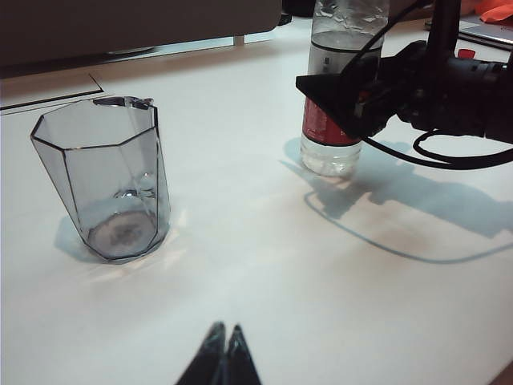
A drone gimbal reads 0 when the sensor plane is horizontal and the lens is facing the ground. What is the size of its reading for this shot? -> 53°
